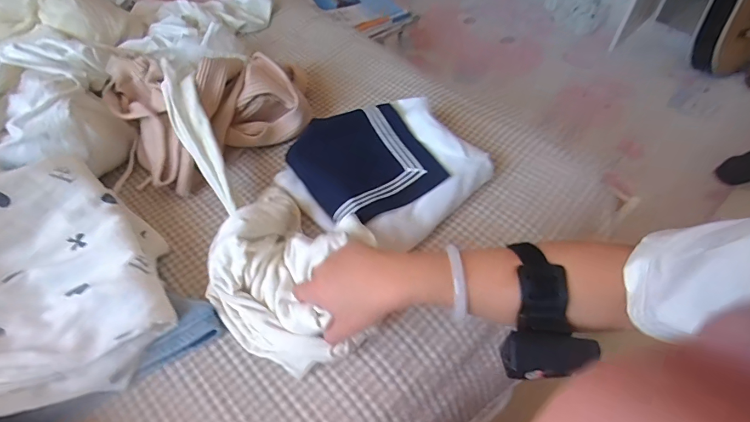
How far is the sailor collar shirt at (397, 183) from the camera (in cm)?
57.4
